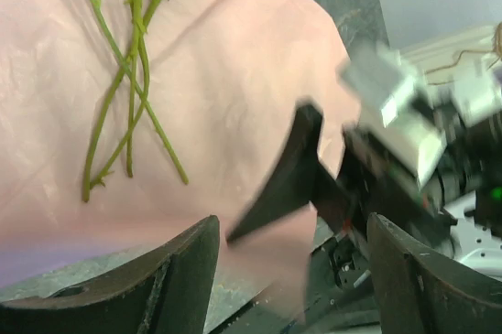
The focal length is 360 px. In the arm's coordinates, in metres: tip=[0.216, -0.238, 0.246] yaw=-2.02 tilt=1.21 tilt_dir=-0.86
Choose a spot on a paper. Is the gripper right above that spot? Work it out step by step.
Paper: at (241, 45)
Spot straight below the gripper: (101, 230)
Gap right in the image ~ 0.135 m
Gap up in the image ~ 0.222 m
Image right, in the arm's axes = (cos(yaw), sin(yaw)) = (cos(-2.02), sin(-2.02)) = (-0.434, -0.901)
Image up, in the arm's axes = (-sin(yaw), cos(yaw)) = (0.901, -0.434)
Move = gap right * image right + gap up * image up = 0.135 * (-0.434, -0.901) + 0.222 * (0.901, -0.434) = (0.141, -0.218) m
Goal = tip + move = (0.216, -0.238) + (0.141, -0.218) = (0.357, -0.456) m
Length of the move = sqrt(0.141**2 + (-0.218)**2) = 0.260 m
Lined up (within 0.02 m)? 0.260 >= 0.02, so no
